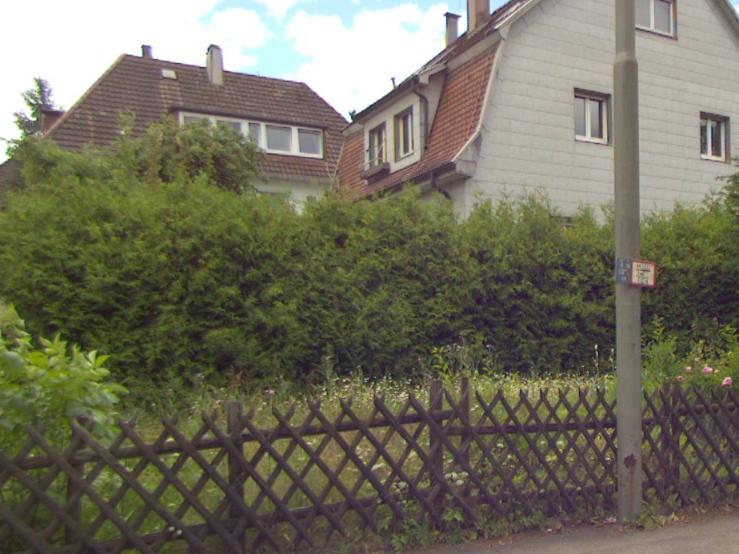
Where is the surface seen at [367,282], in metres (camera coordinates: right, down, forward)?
(-0.01, 0.07, 10.16)

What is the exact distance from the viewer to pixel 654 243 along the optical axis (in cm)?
1169

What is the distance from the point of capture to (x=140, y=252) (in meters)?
9.17

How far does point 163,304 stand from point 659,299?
6839 mm

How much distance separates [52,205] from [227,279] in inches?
82.0

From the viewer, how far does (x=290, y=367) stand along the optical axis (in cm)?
957

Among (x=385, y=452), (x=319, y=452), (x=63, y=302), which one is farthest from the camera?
(x=63, y=302)

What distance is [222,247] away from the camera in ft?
31.5

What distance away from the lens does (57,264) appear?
30.1ft

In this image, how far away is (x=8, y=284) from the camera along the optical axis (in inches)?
349

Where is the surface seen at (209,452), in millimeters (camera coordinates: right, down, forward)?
(-991, 1078, 5210)

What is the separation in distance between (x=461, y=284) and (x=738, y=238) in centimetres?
421

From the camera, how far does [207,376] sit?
9.05 metres

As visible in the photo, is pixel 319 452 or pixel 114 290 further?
pixel 114 290

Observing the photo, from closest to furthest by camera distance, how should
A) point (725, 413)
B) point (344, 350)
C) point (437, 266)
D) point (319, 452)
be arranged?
point (319, 452) → point (725, 413) → point (344, 350) → point (437, 266)

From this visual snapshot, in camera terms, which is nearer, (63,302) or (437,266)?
(63,302)

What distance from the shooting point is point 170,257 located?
367 inches

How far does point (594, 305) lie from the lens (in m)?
10.7

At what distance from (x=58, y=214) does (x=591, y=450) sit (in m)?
6.31

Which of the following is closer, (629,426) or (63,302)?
(629,426)

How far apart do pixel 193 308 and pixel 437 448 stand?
379 centimetres

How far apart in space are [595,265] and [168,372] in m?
5.81

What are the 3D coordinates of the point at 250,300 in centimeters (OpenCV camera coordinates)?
(-133, 26, 950)
